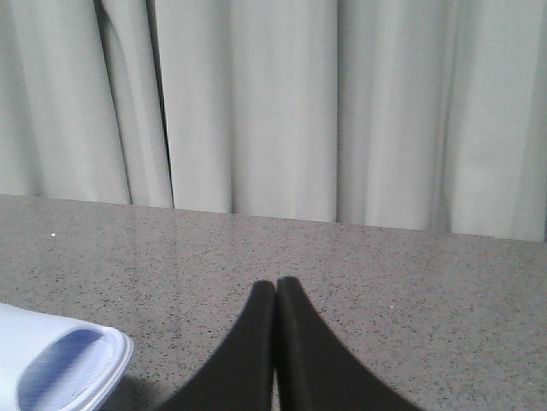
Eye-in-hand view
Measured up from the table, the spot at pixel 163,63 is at 22.6 cm.
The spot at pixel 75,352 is 6.8 cm above the table.
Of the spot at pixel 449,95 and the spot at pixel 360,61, the spot at pixel 360,61 is higher.
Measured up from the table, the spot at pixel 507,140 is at 14.0 cm.
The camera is 27.4 cm above the table.
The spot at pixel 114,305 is 0.0 cm above the table.
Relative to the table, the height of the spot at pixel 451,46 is 25.5 cm.
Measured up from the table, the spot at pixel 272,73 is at 21.5 cm.
